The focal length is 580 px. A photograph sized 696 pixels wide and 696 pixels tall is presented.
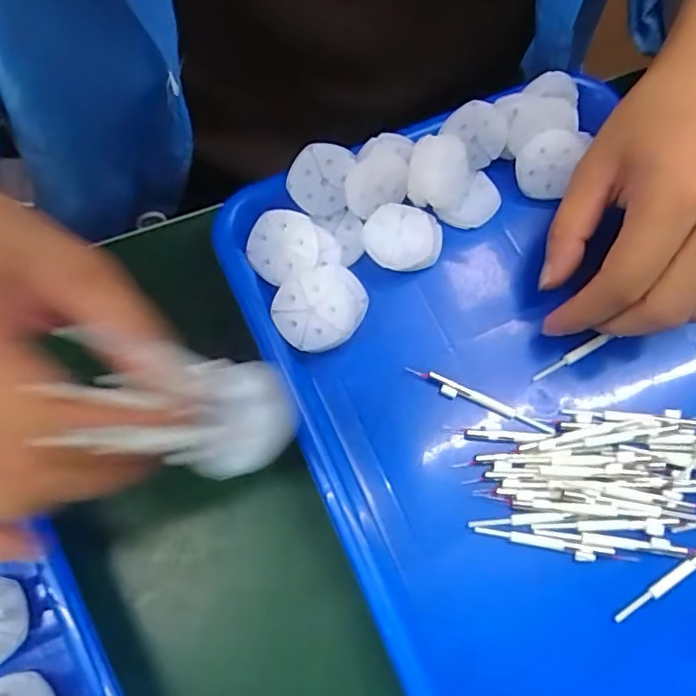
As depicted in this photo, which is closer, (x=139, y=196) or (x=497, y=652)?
(x=497, y=652)

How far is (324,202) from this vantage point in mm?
319

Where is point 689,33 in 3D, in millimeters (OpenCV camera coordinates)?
(165, -152, 280)

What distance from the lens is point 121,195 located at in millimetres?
343

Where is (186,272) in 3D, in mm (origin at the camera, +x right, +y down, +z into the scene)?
(-94, -44, 338)

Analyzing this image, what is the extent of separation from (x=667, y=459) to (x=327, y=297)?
0.185 m

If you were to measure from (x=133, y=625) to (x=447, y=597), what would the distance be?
145 millimetres

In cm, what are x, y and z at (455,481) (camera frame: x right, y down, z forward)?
(5.3, 6.6, 28.8)

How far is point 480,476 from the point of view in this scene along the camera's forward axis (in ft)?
0.941

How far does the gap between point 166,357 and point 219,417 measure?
0.093 ft

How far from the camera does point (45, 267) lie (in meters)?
0.198

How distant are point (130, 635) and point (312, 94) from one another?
308 millimetres

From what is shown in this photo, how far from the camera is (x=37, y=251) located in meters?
0.201

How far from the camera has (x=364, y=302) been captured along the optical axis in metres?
0.304

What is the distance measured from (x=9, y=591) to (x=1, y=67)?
0.751 feet

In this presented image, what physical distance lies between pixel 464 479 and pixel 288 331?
4.48 inches

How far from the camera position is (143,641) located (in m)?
0.267

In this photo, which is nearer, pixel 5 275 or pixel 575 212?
pixel 5 275

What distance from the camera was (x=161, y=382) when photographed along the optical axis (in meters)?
0.200

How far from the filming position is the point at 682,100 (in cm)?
26.3

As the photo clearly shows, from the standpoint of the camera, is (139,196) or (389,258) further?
(139,196)

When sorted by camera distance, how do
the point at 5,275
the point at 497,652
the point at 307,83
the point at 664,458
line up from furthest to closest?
the point at 307,83
the point at 664,458
the point at 497,652
the point at 5,275

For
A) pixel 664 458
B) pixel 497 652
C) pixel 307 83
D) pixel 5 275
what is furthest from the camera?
pixel 307 83
